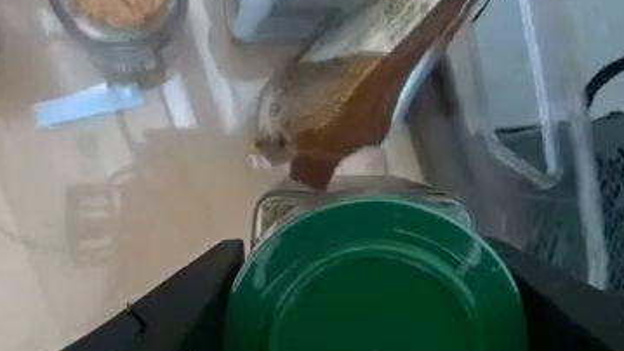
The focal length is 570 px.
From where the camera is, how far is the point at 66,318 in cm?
20.7

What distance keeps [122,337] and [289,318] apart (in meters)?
0.021

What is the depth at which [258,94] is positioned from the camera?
223 millimetres

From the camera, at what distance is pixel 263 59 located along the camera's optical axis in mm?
223

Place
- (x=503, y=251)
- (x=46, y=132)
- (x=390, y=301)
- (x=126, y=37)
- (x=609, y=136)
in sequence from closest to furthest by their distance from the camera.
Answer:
(x=390, y=301), (x=503, y=251), (x=126, y=37), (x=46, y=132), (x=609, y=136)

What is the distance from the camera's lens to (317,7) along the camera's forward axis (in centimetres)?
16.1

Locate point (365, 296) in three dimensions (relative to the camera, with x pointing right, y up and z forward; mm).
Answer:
(7, -16, 75)

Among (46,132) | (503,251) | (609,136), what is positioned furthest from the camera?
(609,136)

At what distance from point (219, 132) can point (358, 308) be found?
0.155m

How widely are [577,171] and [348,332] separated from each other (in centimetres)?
9.1

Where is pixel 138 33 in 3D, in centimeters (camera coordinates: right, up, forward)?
(-4.9, 4.0, 15.6)

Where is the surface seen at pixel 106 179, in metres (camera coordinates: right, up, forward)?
(-0.077, -0.002, 0.210)

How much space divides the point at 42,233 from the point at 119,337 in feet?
0.520

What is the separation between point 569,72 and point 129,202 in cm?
15.6

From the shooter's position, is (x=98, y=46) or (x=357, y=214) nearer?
(x=357, y=214)

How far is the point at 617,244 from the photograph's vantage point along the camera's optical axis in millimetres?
579

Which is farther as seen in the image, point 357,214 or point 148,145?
point 148,145

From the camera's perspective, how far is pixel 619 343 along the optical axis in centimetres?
6.5

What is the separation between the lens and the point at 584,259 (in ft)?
0.473

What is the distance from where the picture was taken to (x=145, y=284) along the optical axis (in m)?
0.214

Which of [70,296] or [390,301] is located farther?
[70,296]

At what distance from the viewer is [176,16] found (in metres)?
0.164

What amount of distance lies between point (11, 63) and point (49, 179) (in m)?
0.045
